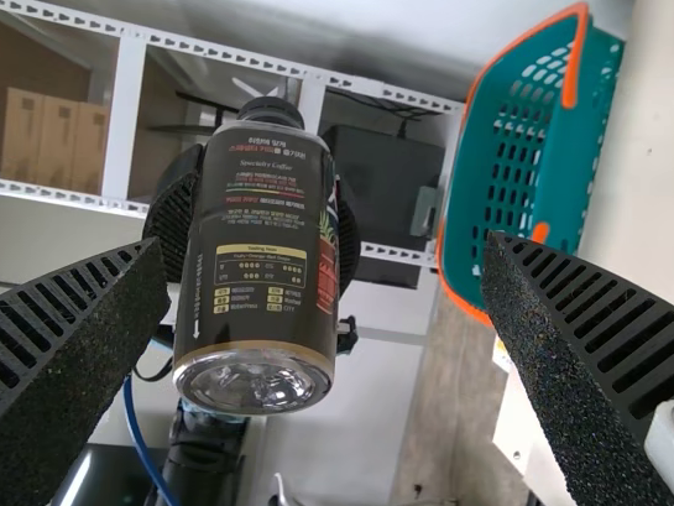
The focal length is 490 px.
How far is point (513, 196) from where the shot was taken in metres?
0.736

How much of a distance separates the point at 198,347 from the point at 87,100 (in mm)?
1776

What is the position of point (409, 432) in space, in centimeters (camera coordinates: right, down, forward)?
(43.4, 106.4, 285.3)

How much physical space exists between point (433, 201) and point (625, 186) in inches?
27.92

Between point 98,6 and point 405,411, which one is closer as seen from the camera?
point 98,6

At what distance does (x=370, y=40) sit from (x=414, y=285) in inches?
23.53

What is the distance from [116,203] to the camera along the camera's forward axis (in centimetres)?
108.1

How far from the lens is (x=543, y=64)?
2.185 feet

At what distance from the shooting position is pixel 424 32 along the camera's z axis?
0.986 meters

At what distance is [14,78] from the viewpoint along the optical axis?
1.238m

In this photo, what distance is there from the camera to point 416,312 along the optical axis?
2744 mm

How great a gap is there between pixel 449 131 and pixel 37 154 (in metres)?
0.946

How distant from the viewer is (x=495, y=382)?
1.986 meters

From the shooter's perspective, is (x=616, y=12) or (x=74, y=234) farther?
(x=74, y=234)

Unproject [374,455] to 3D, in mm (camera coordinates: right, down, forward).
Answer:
(224, 1218, 2895)

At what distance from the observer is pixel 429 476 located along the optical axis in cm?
248.9

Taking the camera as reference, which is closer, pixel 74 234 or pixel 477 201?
pixel 477 201

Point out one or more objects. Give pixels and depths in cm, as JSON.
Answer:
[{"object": "white shelf", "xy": [124, 120], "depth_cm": 105.4}]
